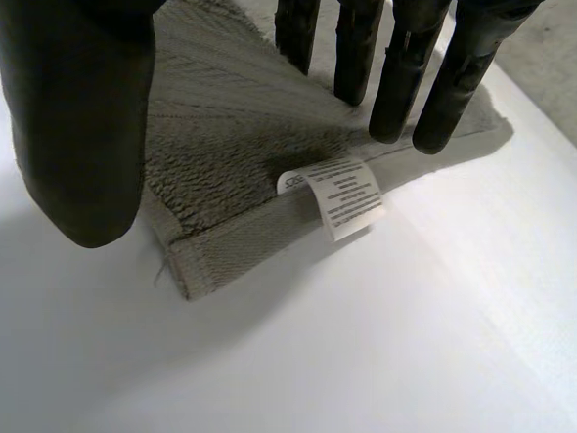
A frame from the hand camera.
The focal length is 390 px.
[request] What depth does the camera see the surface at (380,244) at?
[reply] Looks like 18.6 cm.
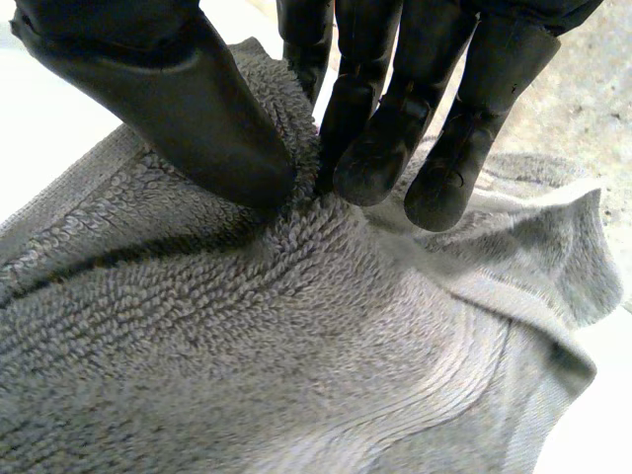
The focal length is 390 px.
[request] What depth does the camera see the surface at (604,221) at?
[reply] Looks like 49.1 cm.
